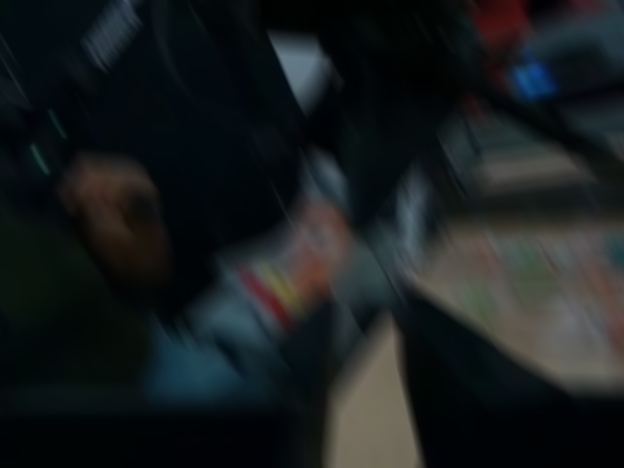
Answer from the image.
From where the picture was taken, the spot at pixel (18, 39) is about 142.9 centimetres away.
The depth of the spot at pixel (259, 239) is 254.2 centimetres.
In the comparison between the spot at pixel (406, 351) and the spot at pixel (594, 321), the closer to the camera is the spot at pixel (406, 351).
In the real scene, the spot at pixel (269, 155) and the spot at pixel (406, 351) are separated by 57.5 centimetres, point to point.
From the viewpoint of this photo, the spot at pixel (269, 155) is 64.2 centimetres away.
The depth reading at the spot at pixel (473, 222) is 52.1 centimetres.
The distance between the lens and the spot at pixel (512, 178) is 56.4 centimetres.
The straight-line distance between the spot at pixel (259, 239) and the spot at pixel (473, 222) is 208.7 centimetres.
